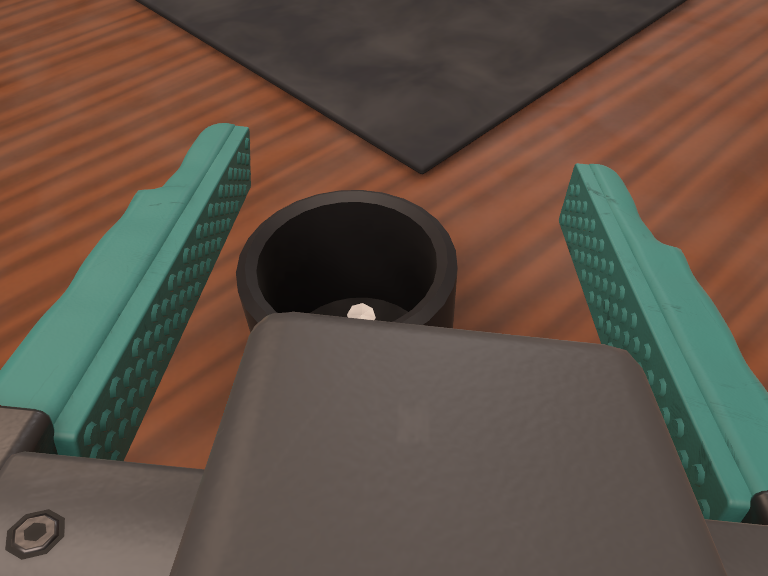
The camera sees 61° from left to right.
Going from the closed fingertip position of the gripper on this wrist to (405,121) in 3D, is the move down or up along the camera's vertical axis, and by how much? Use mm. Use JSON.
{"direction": "up", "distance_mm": 54}

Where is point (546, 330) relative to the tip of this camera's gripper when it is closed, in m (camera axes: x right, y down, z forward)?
(0.054, 0.045, 0.074)

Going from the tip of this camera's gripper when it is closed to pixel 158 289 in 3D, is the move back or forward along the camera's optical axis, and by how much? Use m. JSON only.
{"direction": "back", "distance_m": 0.061}

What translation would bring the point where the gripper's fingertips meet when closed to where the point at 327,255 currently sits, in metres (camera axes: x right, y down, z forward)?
(-0.026, 0.017, 0.063)

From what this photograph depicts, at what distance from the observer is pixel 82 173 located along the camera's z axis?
31.1 cm

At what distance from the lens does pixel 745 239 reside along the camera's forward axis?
0.268 meters

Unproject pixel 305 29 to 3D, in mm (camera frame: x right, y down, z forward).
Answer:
(-47, -154, 388)

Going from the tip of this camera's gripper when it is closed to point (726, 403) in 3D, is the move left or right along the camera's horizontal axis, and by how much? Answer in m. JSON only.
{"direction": "right", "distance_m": 0.043}

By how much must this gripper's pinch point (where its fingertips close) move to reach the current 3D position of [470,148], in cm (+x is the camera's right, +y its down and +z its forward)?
(3.5, -3.8, 14.8)

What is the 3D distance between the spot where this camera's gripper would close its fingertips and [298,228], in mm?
59

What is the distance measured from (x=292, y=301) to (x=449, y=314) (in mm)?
65

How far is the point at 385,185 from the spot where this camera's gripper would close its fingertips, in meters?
0.133

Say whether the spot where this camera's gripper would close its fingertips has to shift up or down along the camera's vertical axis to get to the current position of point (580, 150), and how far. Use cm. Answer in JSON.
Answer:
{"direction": "up", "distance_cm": 3.7}

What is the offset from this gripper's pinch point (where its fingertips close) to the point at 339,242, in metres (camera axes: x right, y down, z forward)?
(-0.022, 0.013, 0.059)

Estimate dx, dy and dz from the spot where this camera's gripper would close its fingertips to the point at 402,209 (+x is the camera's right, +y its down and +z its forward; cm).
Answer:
(0.0, 0.4, 4.2)

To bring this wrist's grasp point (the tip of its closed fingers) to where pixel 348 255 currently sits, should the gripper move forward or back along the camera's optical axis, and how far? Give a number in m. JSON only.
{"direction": "forward", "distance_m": 0.065}

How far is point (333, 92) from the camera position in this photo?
0.342 m

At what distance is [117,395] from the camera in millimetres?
90

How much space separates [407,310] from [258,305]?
75 mm

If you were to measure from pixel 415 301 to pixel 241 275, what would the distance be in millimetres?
69
